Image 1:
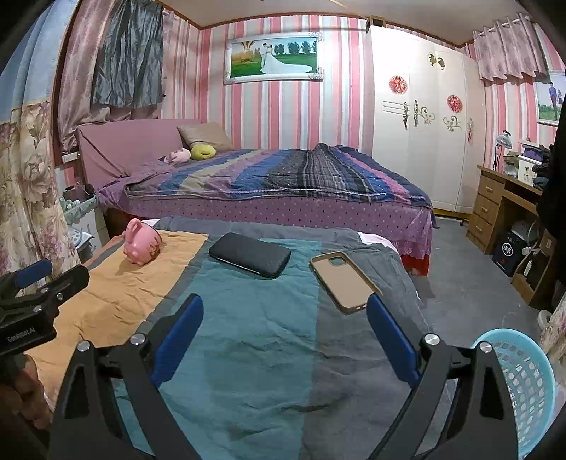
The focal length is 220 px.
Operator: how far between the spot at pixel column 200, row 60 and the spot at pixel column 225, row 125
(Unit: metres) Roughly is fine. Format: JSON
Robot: {"answer_m": 1.2}
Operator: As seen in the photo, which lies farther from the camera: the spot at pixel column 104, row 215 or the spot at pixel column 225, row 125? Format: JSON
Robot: {"answer": "spot at pixel column 225, row 125"}
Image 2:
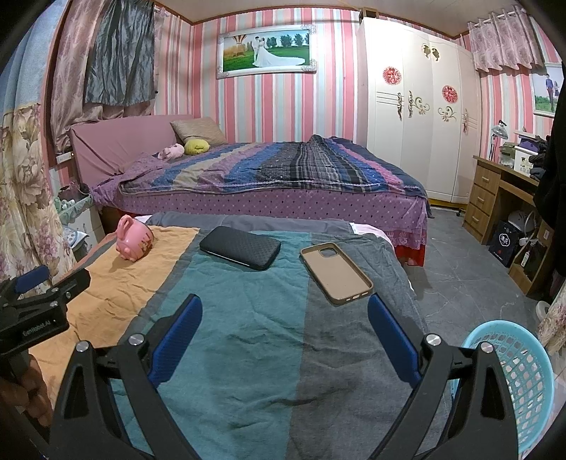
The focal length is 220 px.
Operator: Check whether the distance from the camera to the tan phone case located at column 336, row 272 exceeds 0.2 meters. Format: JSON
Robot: {"answer": true}
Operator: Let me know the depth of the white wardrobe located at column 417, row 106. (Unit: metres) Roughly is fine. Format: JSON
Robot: {"answer_m": 1.7}
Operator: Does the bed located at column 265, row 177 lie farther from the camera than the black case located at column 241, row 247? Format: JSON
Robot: {"answer": true}
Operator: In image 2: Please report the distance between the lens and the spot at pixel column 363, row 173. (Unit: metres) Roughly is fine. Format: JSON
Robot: {"answer_m": 1.0}
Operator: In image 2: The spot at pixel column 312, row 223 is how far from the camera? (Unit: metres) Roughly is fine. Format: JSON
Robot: {"answer_m": 0.5}
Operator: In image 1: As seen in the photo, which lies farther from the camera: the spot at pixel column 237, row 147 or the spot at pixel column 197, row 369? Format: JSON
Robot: {"answer": "spot at pixel column 237, row 147"}
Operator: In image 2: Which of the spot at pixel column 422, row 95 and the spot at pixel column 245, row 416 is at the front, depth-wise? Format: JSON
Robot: {"answer": "spot at pixel column 245, row 416"}
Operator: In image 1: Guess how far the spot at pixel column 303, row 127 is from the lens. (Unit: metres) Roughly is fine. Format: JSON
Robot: {"answer_m": 2.6}
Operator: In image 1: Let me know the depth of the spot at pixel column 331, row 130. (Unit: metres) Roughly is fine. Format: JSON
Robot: {"answer_m": 2.5}
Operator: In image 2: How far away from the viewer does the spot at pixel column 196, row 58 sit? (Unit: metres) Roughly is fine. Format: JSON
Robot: {"answer_m": 2.2}
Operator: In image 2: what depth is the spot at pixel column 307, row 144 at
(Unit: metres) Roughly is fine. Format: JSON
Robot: {"answer_m": 2.2}
